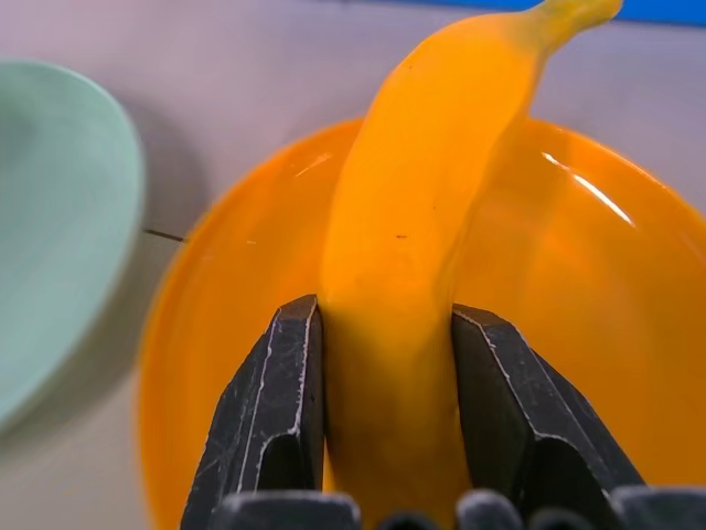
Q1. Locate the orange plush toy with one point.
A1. There isn't an orange plush toy in this view.

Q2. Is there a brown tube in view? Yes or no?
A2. No.

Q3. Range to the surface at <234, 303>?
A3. 0.155 m.

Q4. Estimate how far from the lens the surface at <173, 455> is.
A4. 0.128 m.

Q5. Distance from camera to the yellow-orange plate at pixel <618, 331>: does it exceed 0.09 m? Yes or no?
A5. Yes.

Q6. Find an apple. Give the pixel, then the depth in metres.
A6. I don't see any apple in this image.

